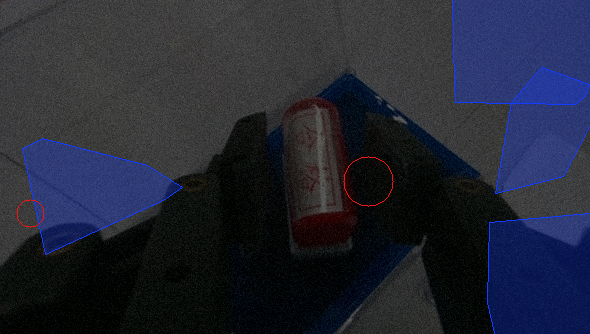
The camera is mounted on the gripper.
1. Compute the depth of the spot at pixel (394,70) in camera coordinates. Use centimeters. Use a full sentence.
From the lens, the spot at pixel (394,70) is about 18.2 centimetres away.
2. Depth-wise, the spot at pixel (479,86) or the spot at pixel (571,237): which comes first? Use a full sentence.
Comparing the spot at pixel (479,86) with the spot at pixel (571,237), the nearer to the camera is the spot at pixel (571,237).
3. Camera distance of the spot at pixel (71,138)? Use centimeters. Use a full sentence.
The z-distance from the camera to the spot at pixel (71,138) is 17.4 centimetres.
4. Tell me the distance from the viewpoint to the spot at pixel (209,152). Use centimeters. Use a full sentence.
Relative to the camera, the spot at pixel (209,152) sits at a depth of 16.7 centimetres.
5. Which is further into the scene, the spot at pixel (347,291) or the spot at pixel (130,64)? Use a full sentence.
Checking the spot at pixel (347,291) against the spot at pixel (130,64), the farther from the camera turns out to be the spot at pixel (130,64).
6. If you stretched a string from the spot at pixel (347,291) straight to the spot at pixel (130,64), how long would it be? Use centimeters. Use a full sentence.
From the spot at pixel (347,291) to the spot at pixel (130,64) it is 18.9 centimetres.
